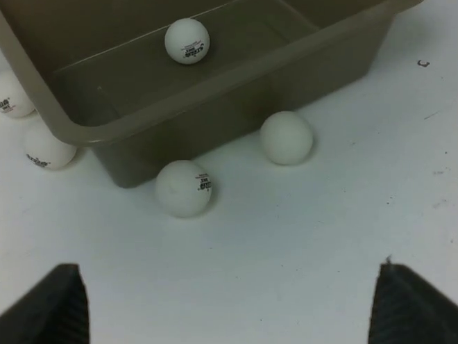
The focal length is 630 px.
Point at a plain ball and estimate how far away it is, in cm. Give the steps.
Location: (48, 152)
Endpoints: (25, 132), (66, 164)
Size in the image = sqrt((66 - 25)^2 + (164 - 132)^2) = 52 px
True size: about 3.9 cm
Distance = focal length * true size / size in the image = 630 * 3.9 / 52 = 47.2 cm
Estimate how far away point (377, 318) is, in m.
0.113
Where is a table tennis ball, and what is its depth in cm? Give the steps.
Location: (183, 185)
Endpoints: (183, 160), (183, 217)
Size in the image = 217 - 160 = 57 px
True size: about 4.0 cm
Distance = focal length * true size / size in the image = 630 * 4.0 / 57 = 44.2 cm
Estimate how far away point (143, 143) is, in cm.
42.9
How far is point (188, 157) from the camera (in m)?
0.484
